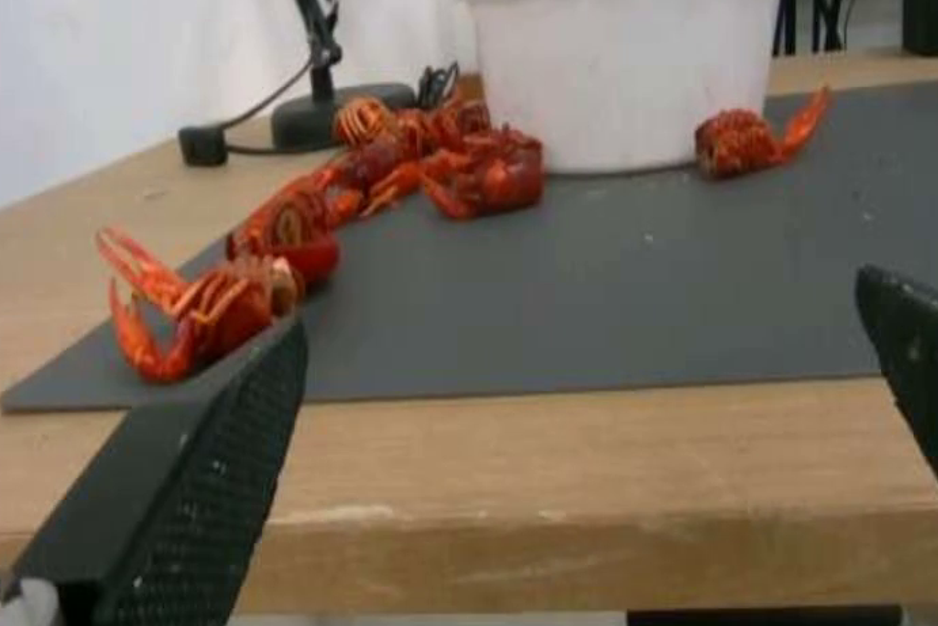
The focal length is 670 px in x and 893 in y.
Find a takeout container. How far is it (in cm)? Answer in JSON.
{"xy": [606, 61], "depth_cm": 37.6}
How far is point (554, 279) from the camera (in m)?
0.285
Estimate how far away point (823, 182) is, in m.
0.349
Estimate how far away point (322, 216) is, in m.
0.318
